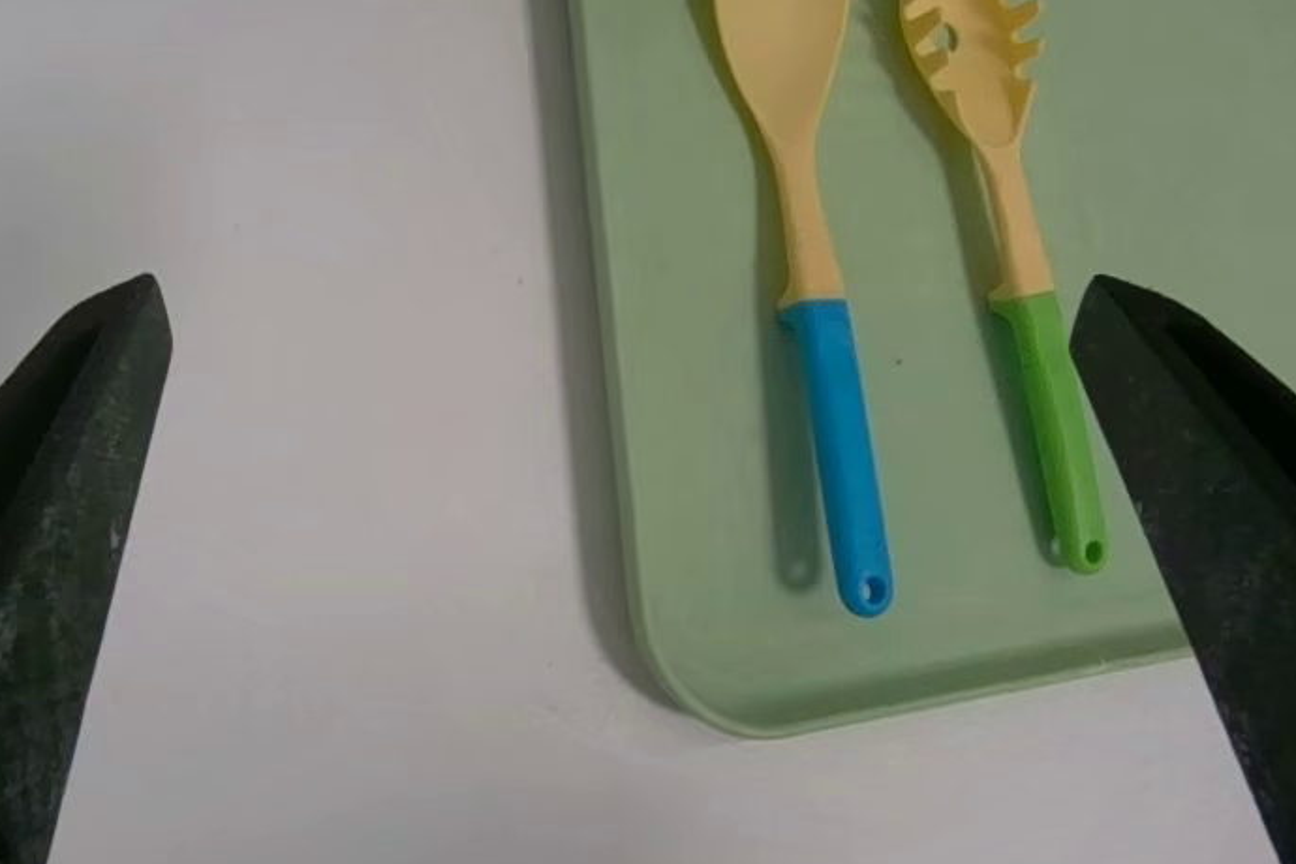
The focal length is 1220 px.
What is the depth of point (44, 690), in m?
0.089
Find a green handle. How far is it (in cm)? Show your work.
Location: (1032, 314)
Edge pixels: (1023, 297), (1097, 569)
Size in pixels = sqrt((1097 - 1023)^2 + (569 - 297)^2) = 282 px
Physical size ≈ 7.7 cm
Distance from the camera = focal length * physical size / size in pixels = 1220 * 7.7 / 282 = 33.3 cm
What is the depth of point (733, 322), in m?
0.304
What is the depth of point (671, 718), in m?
0.287
